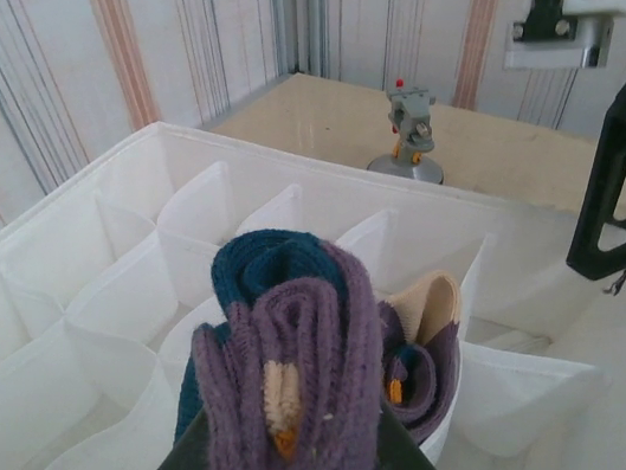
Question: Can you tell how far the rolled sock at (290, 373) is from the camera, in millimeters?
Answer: 77 mm

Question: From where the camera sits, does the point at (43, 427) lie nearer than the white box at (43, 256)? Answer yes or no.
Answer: yes

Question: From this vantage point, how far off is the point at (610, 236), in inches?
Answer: 9.2 in

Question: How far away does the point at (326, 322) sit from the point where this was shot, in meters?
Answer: 0.082 m

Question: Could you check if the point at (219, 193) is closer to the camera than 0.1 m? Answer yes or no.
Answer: no

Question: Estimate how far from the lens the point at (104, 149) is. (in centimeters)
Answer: 48.4 cm

